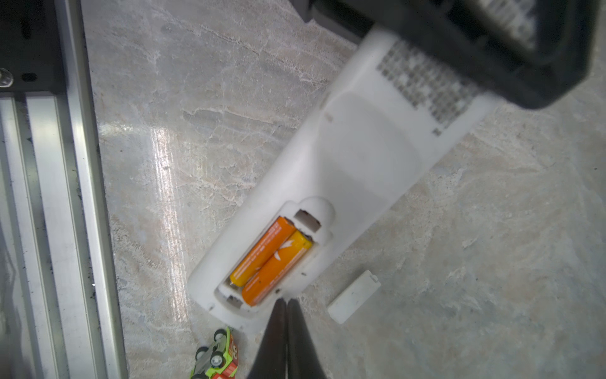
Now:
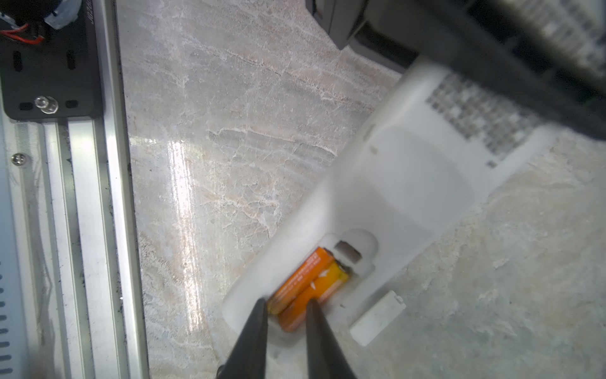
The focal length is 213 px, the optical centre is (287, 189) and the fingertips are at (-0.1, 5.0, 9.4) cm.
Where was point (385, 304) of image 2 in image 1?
[361, 283]
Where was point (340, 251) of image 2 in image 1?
[300, 220]
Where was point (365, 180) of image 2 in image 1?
[320, 148]
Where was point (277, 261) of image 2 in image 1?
[240, 233]
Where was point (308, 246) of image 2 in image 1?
[269, 215]
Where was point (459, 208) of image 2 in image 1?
[408, 176]
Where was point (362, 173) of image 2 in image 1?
[318, 141]
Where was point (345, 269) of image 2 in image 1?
[307, 238]
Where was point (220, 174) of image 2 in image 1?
[196, 156]
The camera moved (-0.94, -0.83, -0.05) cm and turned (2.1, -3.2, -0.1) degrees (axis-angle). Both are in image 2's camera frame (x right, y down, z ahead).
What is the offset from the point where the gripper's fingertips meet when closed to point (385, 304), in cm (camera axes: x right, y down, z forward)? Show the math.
Match in image 1: (361, 283)
Lens distortion: small
Corrected for the turn = (361, 283) rotated by (-2.1, 3.2, 0.1) degrees = (376, 295)
Parallax in x = 376 - 385 = -9 px, too small to triangulate
Estimated depth ≈ 21.6 cm
Right of the camera ≈ 10.1 cm
Down from the camera ≈ 11.0 cm
From the fingertips = (right, down, depth) - fingertips = (10.1, 11.0, 21.6) - (-0.1, 5.0, 9.4) = (10.2, 6.0, 12.2) cm
Is that point where the fingertips would close? no
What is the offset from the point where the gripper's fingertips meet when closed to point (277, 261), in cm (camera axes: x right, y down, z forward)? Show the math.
Match in image 1: (240, 233)
Lens distortion: small
Corrected for the turn = (240, 233) rotated by (-2.1, 3.2, 0.1) degrees = (252, 241)
Parallax in x = 252 - 277 = -25 px
Pixels from centre = 252 - 287 = -35 px
Depth = (focal length × move right - pixels from centre × move ahead) / parallax = (213 × (-0.94) - (-35) × (-0.05)) / (-25) = (-200.22 - 1.75) / (-25) = -201.97 / (-25) = 8.1 cm
Right of the camera ≈ -0.4 cm
Down from the camera ≈ 2.5 cm
From the fingertips = (right, down, depth) - fingertips = (-0.4, 2.5, 8.1) - (-0.1, 5.0, 9.4) = (-0.3, -2.5, -1.3) cm
Is that point where the fingertips would close? no
